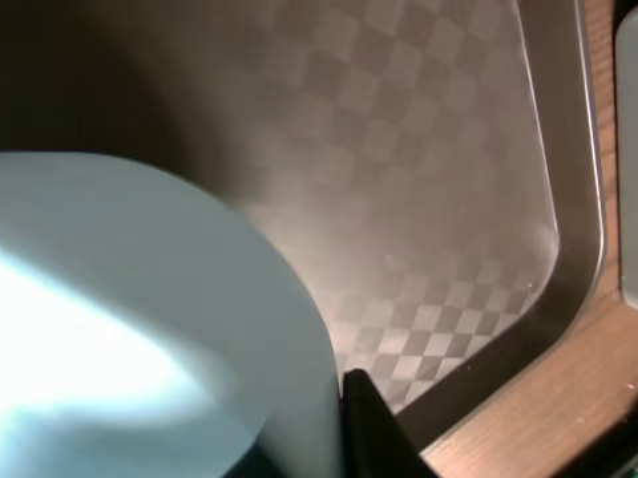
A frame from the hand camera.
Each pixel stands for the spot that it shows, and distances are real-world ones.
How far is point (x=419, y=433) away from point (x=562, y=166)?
Just about 127 millimeters.
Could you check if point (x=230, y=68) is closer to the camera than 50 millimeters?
No
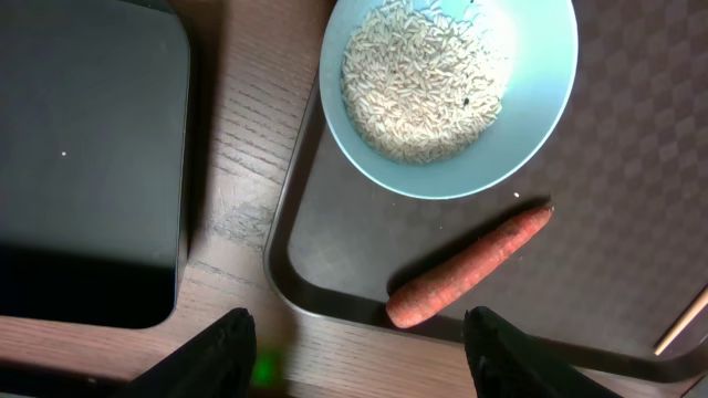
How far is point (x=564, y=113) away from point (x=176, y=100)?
Just about 233 millimeters.
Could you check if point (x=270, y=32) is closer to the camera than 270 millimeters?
Yes
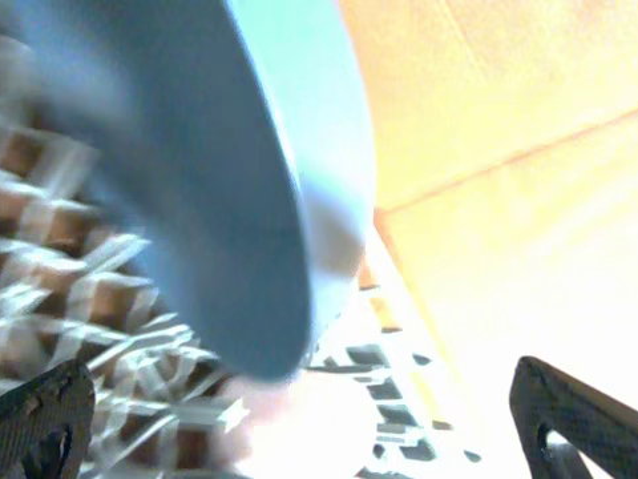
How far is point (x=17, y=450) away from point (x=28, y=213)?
Just about 229 millimeters.
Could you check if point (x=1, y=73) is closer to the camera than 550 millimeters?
Yes
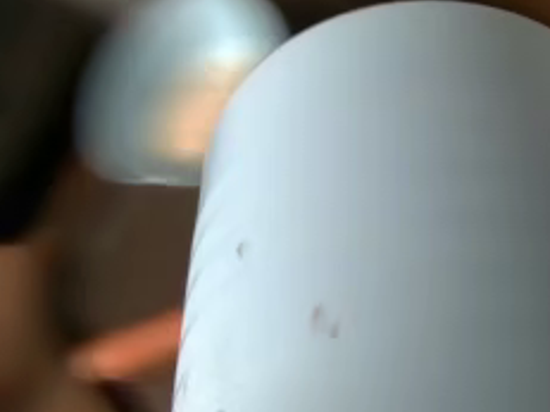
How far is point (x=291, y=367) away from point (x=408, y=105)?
Just about 36 millimeters.
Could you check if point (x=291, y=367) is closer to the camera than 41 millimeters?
No
